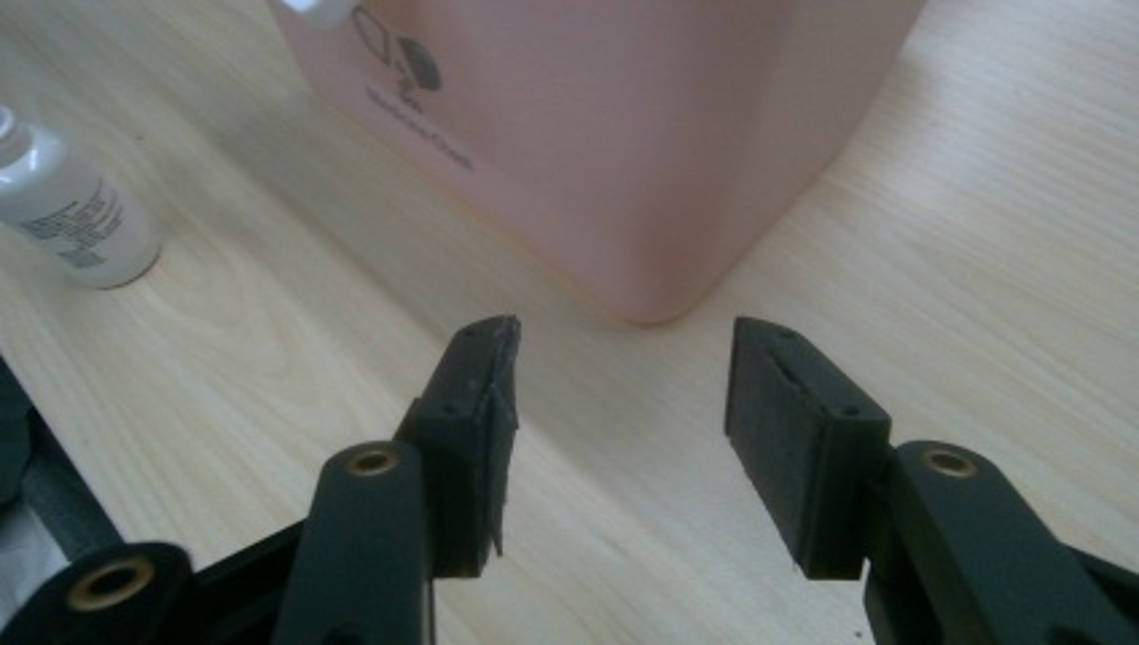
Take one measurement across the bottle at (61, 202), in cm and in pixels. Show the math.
Real size ~ 3.2 cm
Edges: (32, 242), (94, 161)
Size in pixels = sqrt((94 - 32)**2 + (242 - 161)**2) = 102 px
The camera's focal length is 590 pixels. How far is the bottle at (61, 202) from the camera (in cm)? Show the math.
Distance = focal length * real size / size in pixels = 590 * 3.2 / 102 = 18.5 cm
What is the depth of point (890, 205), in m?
0.227
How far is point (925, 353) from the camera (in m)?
0.195
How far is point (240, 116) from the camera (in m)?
0.256
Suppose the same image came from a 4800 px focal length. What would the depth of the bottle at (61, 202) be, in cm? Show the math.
Distance = focal length * real size / size in pixels = 4800 * 3.2 / 102 = 150.6 cm
